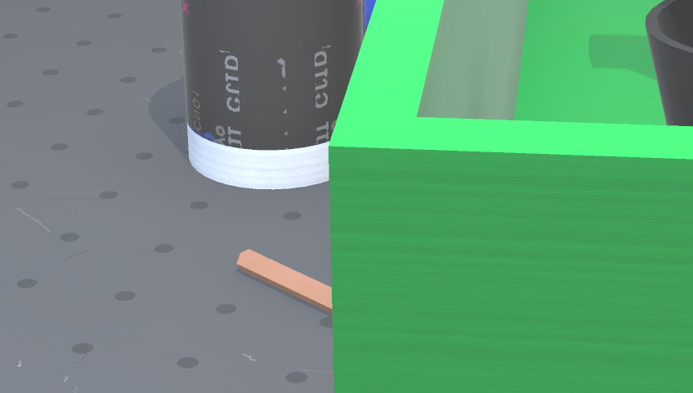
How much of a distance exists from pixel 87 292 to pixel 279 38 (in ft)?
0.36

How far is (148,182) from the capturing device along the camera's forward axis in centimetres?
68.1

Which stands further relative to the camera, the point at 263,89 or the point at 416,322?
the point at 263,89

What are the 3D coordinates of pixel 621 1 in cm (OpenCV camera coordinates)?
(11.9, -8.4, 83.2)

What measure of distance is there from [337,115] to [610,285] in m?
0.38

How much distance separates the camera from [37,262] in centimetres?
62.7

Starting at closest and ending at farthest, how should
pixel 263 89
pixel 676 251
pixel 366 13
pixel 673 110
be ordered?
pixel 676 251 → pixel 673 110 → pixel 263 89 → pixel 366 13

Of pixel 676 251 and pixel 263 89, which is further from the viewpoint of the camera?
pixel 263 89

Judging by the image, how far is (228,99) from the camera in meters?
0.66

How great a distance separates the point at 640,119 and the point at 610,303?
42.9 centimetres

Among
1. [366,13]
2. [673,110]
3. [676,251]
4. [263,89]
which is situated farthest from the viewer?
[366,13]

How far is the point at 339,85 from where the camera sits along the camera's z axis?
66.8 centimetres

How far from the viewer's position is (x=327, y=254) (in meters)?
0.63

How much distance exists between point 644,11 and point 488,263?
543 millimetres

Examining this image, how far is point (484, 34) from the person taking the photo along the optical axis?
487 mm

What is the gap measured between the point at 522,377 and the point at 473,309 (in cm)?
1.4

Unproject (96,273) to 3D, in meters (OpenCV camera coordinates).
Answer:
(-0.080, 0.025, 0.619)

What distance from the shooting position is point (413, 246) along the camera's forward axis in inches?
11.65

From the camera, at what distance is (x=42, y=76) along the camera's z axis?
0.77 m

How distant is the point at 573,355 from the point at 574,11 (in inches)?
21.07

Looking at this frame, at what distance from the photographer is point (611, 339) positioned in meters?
0.30

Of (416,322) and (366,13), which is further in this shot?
(366,13)

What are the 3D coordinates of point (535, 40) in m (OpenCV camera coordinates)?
(0.078, -0.064, 0.791)
